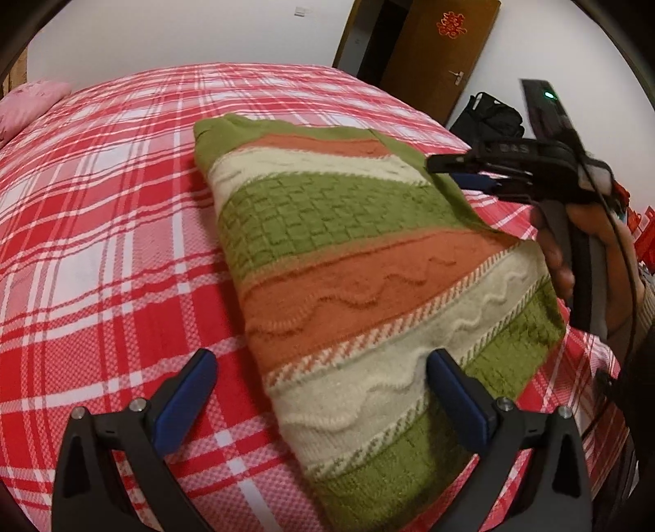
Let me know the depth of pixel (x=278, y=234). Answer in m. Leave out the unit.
0.104

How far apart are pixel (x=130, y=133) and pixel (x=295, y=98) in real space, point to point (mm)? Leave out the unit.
294

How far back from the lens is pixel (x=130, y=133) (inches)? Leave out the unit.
8.4

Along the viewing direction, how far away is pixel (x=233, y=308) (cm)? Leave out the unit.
13.0

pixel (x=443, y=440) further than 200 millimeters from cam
No

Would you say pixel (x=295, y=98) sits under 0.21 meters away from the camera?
No

